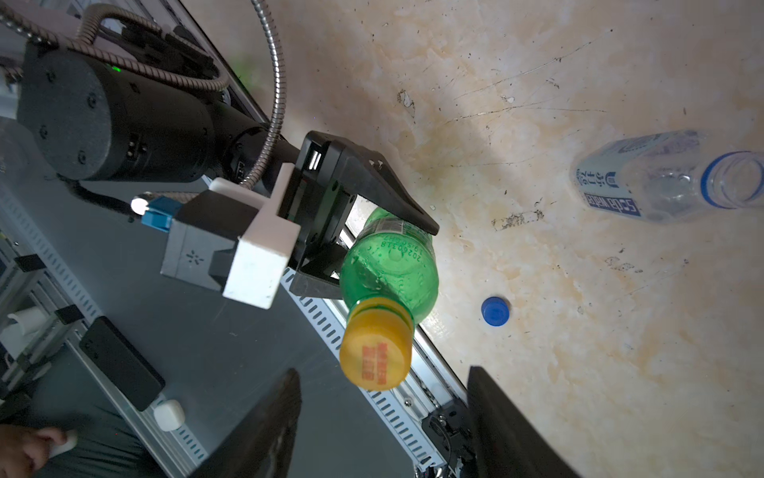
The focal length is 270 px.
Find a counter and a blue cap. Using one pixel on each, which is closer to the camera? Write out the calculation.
Counter: at (536, 83), depth ≈ 29.6 cm
Blue cap: at (495, 311), depth ≈ 33.5 cm
Comparison: 29.6 < 33.5
Answer: counter
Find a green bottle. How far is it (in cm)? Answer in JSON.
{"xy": [389, 265], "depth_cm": 15.0}
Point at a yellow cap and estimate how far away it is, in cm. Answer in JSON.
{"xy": [376, 351], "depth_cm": 10.3}
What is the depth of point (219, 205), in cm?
11.9
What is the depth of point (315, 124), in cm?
35.4
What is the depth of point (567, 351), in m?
0.337
